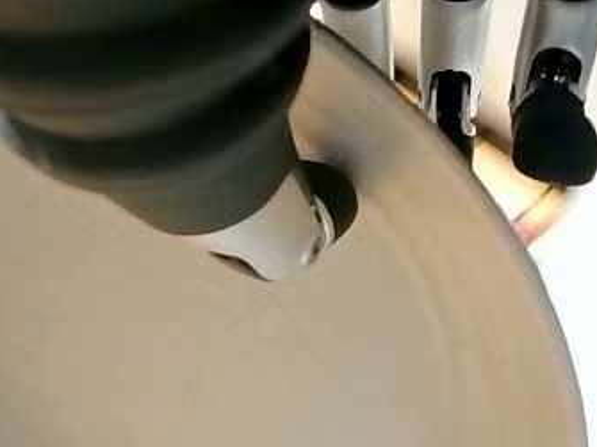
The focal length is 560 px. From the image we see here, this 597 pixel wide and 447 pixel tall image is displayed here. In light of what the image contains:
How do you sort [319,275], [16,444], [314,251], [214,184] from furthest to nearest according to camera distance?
[16,444] > [319,275] > [314,251] > [214,184]

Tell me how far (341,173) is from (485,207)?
32mm

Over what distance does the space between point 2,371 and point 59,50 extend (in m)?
0.171

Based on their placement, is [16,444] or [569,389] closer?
[569,389]

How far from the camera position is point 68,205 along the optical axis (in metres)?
0.164

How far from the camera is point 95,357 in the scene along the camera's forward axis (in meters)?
0.183

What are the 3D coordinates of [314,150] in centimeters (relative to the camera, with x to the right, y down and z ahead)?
(0.3, -1.5, 11.3)

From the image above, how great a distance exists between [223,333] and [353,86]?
96mm

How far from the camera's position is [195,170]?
0.064m

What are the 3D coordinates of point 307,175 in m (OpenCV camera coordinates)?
(0.002, -0.009, 0.101)

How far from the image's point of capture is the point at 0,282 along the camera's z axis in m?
0.179

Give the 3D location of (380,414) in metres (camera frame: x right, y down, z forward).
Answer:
(0.023, 0.053, 0.151)

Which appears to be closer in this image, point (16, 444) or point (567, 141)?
point (567, 141)

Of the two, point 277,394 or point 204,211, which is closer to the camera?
point 204,211

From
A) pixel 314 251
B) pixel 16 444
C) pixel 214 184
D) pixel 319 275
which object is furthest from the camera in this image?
pixel 16 444

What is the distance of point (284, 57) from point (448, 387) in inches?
3.94

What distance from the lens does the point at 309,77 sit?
0.315 feet

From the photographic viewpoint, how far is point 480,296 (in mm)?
111

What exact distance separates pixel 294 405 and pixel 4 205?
0.321 ft

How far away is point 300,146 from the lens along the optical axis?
4.49 inches

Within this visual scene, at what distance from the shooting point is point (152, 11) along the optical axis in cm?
5.2

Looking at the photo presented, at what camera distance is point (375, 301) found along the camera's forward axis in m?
0.136

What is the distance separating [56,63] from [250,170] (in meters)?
0.024
